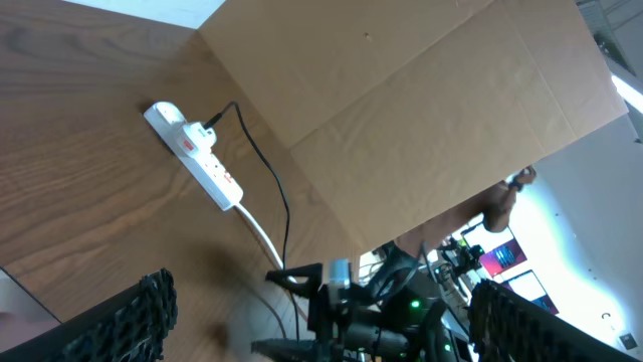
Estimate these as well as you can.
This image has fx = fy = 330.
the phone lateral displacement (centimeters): left: 23
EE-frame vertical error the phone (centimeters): down: 14
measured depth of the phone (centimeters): 25
